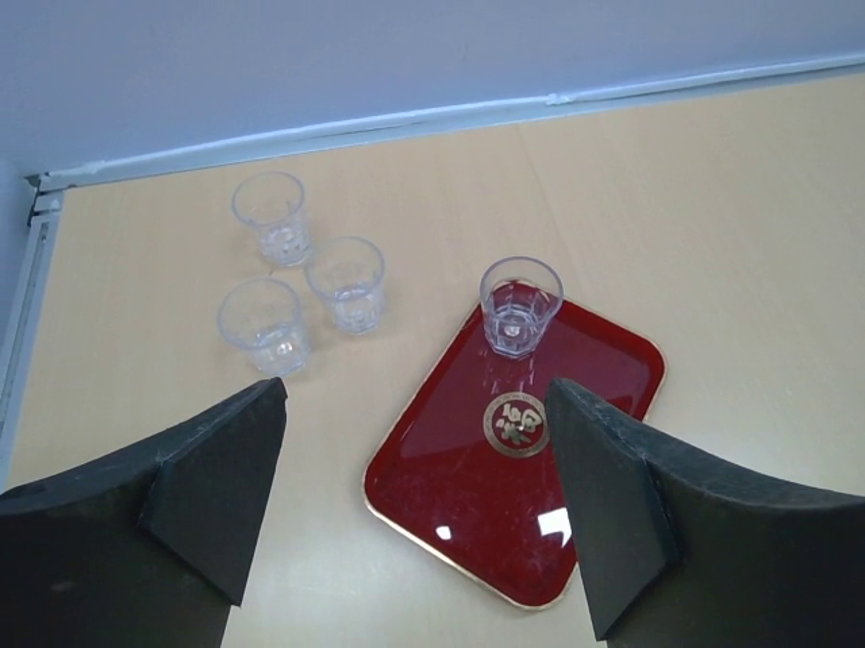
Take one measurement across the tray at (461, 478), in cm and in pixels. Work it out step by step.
Physical span ≈ 23.8 cm
Opposite edges: (448, 563), (578, 305)
Span in pixels = √((578 − 448)² + (563 − 305)²) = 289 px
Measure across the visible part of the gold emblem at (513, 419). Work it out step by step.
Physical span ≈ 5.2 cm
Opposite edges: (509, 393), (520, 456)
Span in pixels = √((520 − 509)² + (456 − 393)²) = 64 px
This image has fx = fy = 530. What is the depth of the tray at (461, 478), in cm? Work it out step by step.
Depth = focal length × physical span ÷ span in pixels = 530 × 23.8 ÷ 289 = 43.6 cm
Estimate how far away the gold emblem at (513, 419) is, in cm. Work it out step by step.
Depth = focal length × physical span ÷ span in pixels = 530 × 5.2 ÷ 64 = 43.1 cm
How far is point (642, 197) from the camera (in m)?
0.542
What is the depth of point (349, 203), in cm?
54.6
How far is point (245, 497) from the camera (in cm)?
12.1
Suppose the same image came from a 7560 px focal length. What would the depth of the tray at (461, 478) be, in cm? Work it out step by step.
Depth = focal length × physical span ÷ span in pixels = 7560 × 23.8 ÷ 289 = 622.6 cm
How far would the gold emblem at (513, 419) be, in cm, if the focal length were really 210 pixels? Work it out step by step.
Depth = focal length × physical span ÷ span in pixels = 210 × 5.2 ÷ 64 = 17.1 cm
